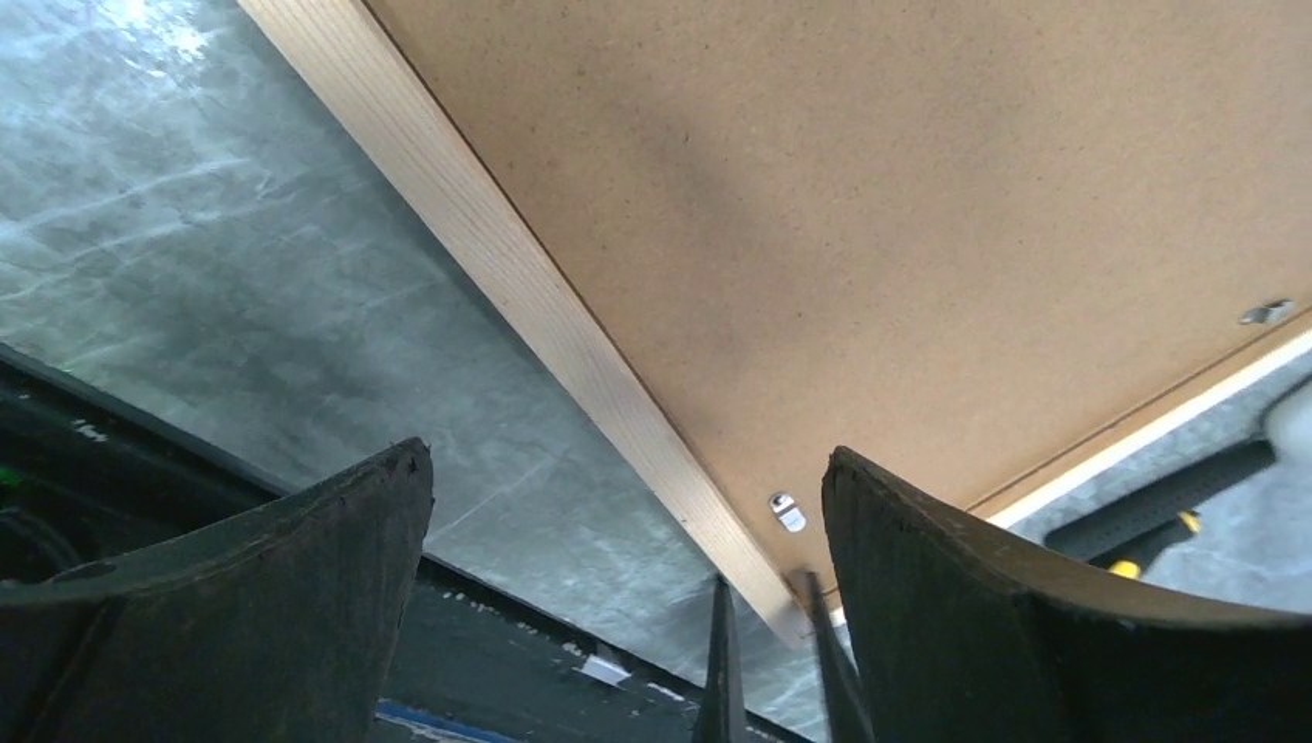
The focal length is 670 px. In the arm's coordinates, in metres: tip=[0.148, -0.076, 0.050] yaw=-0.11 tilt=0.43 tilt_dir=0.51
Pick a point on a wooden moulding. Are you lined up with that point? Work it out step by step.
Wooden moulding: at (330, 37)
Where the gripper would land: (583, 364)
Error right in the image ~ -0.042 m
Error up in the image ~ 0.080 m
Image right, in the arm's axes = (cos(yaw), sin(yaw)) = (cos(-0.11), sin(-0.11)) = (0.994, -0.110)
Image up, in the arm's axes = (-sin(yaw), cos(yaw)) = (0.110, 0.994)
Move = error right * image right + error up * image up = -0.042 * (0.994, -0.110) + 0.080 * (0.110, 0.994) = (-0.033, 0.084) m
Target = tip + move = (0.148, -0.076) + (-0.033, 0.084) = (0.115, 0.008) m
Distance to move = sqrt((-0.033)**2 + 0.084**2) = 0.090 m
Lined up (within 0.02 m)? 0.090 >= 0.02, so no
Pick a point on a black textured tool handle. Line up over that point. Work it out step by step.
Black textured tool handle: at (1150, 506)
Where the gripper would land: (583, 364)
Error right in the image ~ 0.287 m
Error up in the image ~ -0.151 m
Image right, in the arm's axes = (cos(yaw), sin(yaw)) = (cos(-0.11), sin(-0.11)) = (0.994, -0.110)
Image up, in the arm's axes = (-sin(yaw), cos(yaw)) = (0.110, 0.994)
Move = error right * image right + error up * image up = 0.287 * (0.994, -0.110) + (-0.151) * (0.110, 0.994) = (0.269, -0.182) m
Target = tip + move = (0.148, -0.076) + (0.269, -0.182) = (0.417, -0.258) m
Distance to move = sqrt(0.269**2 + (-0.182)**2) = 0.325 m
Lined up already (within 0.02 m)? 0.325 >= 0.02, so no
